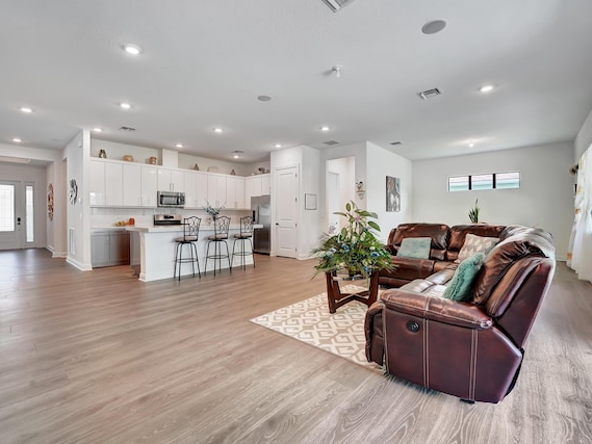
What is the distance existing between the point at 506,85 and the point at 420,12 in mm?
2256

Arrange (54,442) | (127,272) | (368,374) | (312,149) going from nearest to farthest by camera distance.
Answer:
(54,442) → (368,374) → (127,272) → (312,149)

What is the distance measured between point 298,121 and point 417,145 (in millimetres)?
3578

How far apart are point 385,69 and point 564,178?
21.5ft

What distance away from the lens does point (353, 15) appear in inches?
96.0

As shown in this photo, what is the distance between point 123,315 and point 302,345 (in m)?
2.01

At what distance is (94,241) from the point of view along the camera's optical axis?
5951 millimetres

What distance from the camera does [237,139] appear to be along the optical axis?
6.42 meters

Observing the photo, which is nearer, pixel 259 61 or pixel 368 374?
pixel 368 374

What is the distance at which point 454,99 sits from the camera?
432 cm

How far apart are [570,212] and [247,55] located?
817 centimetres

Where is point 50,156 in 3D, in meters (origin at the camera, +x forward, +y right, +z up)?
(7.27, -6.32, 1.68)

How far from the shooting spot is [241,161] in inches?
361

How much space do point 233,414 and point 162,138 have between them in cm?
612

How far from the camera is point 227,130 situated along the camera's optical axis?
5.70 meters

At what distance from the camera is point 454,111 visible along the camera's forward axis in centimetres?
485

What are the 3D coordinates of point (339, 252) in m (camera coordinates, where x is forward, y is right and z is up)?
(2.99, 0.44, -0.31)

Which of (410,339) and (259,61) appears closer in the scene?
(410,339)

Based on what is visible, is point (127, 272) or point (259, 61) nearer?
point (259, 61)

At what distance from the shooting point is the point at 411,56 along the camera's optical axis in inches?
122

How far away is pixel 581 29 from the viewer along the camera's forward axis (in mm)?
2727

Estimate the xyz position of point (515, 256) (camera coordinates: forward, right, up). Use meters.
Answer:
(1.75, 1.28, -0.20)

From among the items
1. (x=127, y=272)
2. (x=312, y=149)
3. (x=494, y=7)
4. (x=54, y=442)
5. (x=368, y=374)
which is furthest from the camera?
(x=312, y=149)
